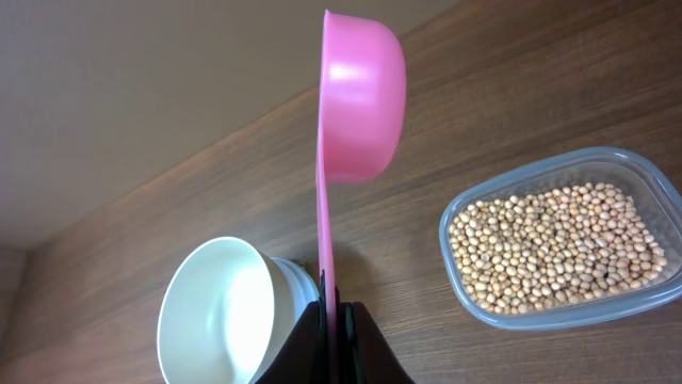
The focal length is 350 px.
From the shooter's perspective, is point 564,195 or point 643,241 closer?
point 643,241

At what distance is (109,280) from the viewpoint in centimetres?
65.3

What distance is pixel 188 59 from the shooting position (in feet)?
1.545

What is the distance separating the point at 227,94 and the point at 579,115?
18.27 inches

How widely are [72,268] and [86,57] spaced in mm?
515

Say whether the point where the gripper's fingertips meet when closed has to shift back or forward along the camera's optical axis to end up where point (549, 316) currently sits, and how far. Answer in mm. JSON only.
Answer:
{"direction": "forward", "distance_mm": 143}

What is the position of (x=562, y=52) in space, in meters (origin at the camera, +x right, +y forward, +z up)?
(0.245, 0.373, 0.151)

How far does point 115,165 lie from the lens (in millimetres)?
646

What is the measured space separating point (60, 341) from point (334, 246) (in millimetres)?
624

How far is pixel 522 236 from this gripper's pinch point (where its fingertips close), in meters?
0.241

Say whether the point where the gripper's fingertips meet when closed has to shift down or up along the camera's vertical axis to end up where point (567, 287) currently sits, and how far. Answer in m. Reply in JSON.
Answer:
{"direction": "down", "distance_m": 0.038}

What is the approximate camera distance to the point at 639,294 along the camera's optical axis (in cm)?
22.2

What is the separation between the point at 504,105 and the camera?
0.385m

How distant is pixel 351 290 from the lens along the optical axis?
398 mm

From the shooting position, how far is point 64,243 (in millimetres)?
799

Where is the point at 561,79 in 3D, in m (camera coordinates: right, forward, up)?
(0.238, 0.364, 0.119)

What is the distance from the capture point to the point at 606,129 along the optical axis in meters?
0.326

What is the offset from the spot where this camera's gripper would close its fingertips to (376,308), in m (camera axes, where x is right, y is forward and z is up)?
(0.043, 0.282, -0.093)

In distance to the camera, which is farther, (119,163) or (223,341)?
(119,163)

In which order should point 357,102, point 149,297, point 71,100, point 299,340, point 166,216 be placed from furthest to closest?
point 166,216 → point 149,297 → point 71,100 → point 357,102 → point 299,340

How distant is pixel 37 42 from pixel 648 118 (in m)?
0.665

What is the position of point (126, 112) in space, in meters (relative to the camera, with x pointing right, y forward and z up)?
(-0.330, 0.535, 0.123)

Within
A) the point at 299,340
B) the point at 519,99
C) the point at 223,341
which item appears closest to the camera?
the point at 299,340

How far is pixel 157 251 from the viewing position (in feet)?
1.997

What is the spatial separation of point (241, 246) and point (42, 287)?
2.340ft

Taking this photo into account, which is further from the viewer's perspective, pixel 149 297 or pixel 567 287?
pixel 149 297

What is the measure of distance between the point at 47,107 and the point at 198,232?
0.926 ft
